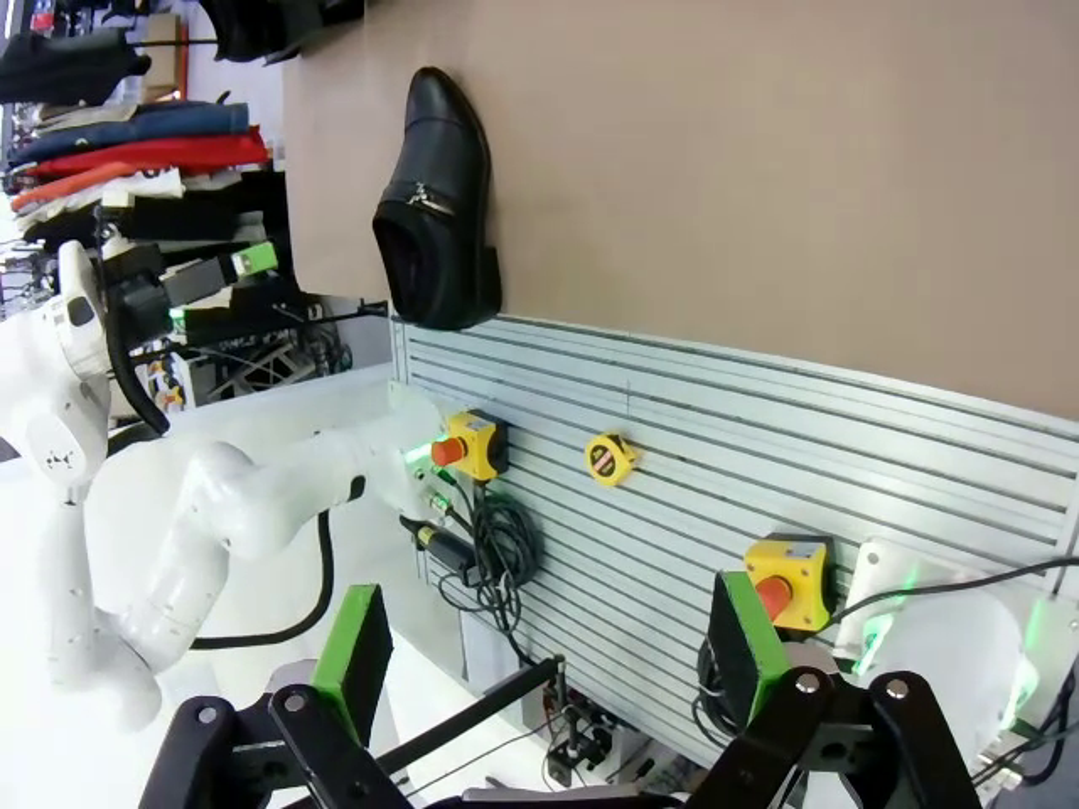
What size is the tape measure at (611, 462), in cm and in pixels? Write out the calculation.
Physical size ~ 5.8 cm
Edges: (591, 442), (625, 476)
Size in pixels = sqrt((625 - 591)**2 + (476 - 442)**2) = 48 px
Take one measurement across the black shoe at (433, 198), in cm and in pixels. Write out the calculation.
Physical size ~ 10.3 cm
Edges: (379, 203), (487, 194)
Size in pixels = sqrt((487 - 379)**2 + (203 - 194)**2) = 108 px
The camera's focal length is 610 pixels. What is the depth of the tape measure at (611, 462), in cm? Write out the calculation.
Depth = focal length * physical size / size in pixels = 610 * 5.8 / 48 = 73.7 cm
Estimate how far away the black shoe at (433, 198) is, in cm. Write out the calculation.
Depth = focal length * physical size / size in pixels = 610 * 10.3 / 108 = 58.2 cm
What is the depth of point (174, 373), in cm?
276.7
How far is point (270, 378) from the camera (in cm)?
339.6
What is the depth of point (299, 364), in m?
3.363
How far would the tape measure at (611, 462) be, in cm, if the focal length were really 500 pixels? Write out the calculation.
Depth = focal length * physical size / size in pixels = 500 * 5.8 / 48 = 60.4 cm
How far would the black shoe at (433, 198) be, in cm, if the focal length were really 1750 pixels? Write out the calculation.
Depth = focal length * physical size / size in pixels = 1750 * 10.3 / 108 = 166.9 cm
